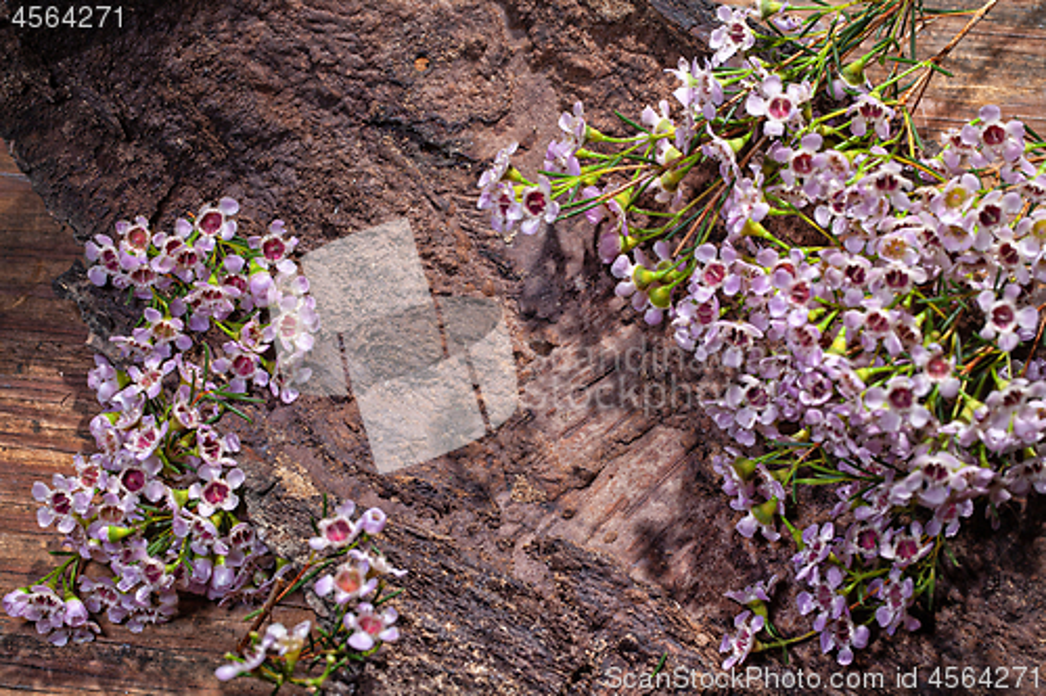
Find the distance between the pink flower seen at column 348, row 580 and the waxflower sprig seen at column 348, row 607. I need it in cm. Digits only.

1.3

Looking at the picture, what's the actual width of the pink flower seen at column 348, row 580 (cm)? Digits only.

1.4

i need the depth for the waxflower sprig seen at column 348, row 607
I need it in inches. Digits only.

9.3

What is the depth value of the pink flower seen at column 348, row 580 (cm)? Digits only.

22.8

